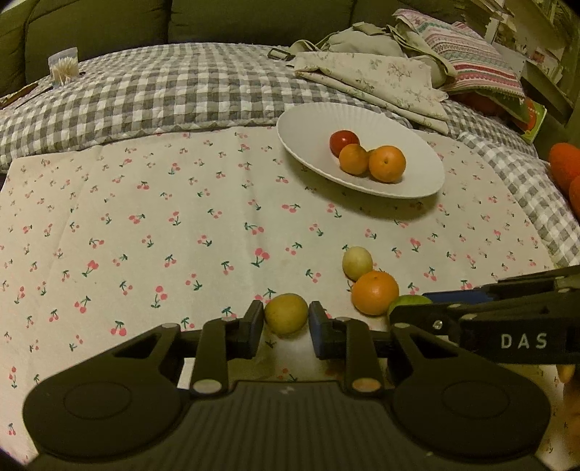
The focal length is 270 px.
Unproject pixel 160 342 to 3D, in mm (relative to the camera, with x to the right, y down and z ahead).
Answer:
(-42, 33, 78)

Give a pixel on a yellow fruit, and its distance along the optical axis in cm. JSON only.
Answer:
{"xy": [286, 313], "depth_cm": 15.1}

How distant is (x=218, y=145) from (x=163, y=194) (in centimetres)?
10.1

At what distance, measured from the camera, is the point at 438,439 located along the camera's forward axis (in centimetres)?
3.6

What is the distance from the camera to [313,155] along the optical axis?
29.3 centimetres

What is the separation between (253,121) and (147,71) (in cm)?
20.6

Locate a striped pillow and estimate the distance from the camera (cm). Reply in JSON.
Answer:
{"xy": [475, 54], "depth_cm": 43.0}

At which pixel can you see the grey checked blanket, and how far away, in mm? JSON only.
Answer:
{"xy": [163, 91], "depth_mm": 305}

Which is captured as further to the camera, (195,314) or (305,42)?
(305,42)

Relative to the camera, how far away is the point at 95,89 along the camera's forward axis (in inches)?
11.05

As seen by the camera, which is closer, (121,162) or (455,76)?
(121,162)

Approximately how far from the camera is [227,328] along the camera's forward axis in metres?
0.107

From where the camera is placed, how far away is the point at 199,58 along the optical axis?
1.339 feet

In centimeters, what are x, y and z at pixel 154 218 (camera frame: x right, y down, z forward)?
(-12.2, -2.4, 22.9)

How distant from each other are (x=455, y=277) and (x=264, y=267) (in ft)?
0.598

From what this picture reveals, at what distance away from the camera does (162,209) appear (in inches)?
9.28

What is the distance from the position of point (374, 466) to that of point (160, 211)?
251mm

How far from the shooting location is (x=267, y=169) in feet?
0.958

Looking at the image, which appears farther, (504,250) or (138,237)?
(504,250)

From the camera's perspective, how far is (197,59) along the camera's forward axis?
0.404 metres
